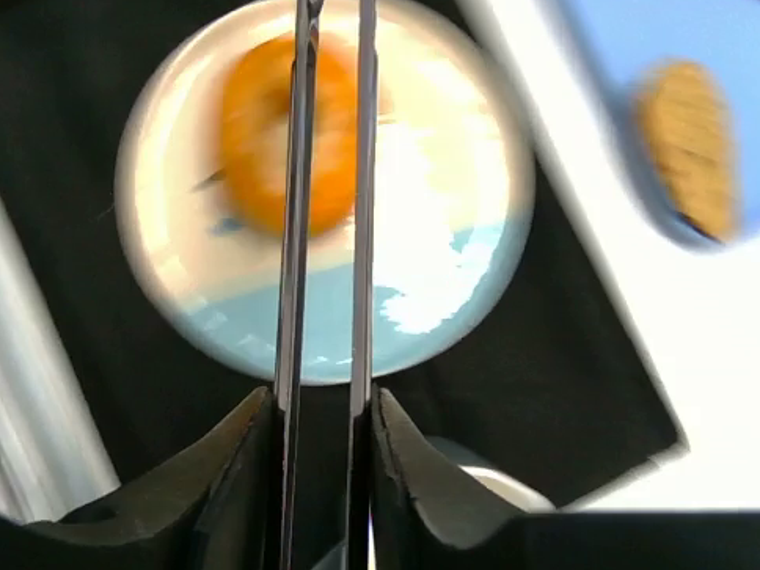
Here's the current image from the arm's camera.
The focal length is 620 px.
Prompt: Would the brown slice at (685, 127) go between two walls 9 centimetres apart?
Response: Yes.

Prompt: Let me know the length of the brown slice at (685, 127).
Response: Approximately 10.0 centimetres.

Prompt: Please determine how far apart the blue tray at (639, 10) and the brown slice at (685, 127) are.
Response: Approximately 8.4 centimetres.

